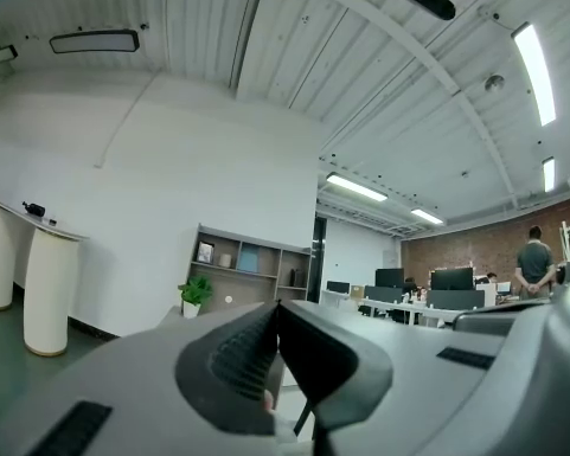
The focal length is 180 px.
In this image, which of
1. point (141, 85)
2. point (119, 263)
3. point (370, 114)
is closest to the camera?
point (119, 263)

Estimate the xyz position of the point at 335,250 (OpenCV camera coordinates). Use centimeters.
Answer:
(134.3, 60.3, 464.0)

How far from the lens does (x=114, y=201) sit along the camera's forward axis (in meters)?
1.020

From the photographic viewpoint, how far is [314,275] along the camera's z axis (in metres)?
4.413

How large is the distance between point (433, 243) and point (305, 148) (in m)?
4.995

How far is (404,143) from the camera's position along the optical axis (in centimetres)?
206.4

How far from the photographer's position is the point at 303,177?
168.6 cm

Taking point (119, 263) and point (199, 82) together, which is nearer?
point (119, 263)

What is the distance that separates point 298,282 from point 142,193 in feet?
4.619

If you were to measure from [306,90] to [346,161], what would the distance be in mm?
1392

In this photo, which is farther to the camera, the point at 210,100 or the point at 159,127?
the point at 210,100

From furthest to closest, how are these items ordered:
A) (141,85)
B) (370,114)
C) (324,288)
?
1. (324,288)
2. (370,114)
3. (141,85)

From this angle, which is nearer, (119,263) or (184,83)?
(119,263)

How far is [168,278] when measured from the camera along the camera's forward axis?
1.118 m

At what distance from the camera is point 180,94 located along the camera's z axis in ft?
4.397

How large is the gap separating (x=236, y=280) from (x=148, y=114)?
171.1 centimetres

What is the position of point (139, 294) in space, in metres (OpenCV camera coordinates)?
(-1.025, 0.499, 1.014)

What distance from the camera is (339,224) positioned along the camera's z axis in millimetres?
4833

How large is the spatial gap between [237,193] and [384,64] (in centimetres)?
182.1

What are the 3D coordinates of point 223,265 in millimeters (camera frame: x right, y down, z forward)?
(-423, 268, 1182)

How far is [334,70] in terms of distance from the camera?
1.316 metres

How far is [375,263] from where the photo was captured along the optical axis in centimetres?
508.7

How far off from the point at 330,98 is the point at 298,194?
117.5 cm
